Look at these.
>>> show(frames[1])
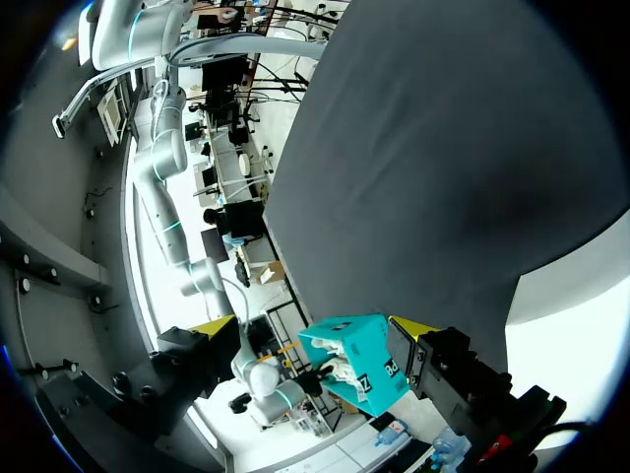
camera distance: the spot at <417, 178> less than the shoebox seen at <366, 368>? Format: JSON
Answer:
{"estimate": true}
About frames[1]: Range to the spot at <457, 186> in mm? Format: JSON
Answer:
{"estimate_mm": 276}
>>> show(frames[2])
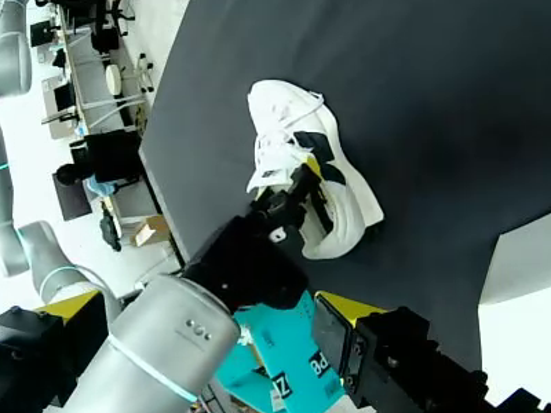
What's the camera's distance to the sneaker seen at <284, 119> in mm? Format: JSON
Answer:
{"estimate_mm": 397}
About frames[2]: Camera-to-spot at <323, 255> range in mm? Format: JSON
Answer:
{"estimate_mm": 377}
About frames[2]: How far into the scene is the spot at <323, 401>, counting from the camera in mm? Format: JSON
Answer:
{"estimate_mm": 522}
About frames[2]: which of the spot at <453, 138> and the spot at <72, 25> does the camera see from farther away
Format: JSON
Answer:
{"estimate": "spot at <72, 25>"}
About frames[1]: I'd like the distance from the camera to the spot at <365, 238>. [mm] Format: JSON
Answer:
{"estimate_mm": 522}
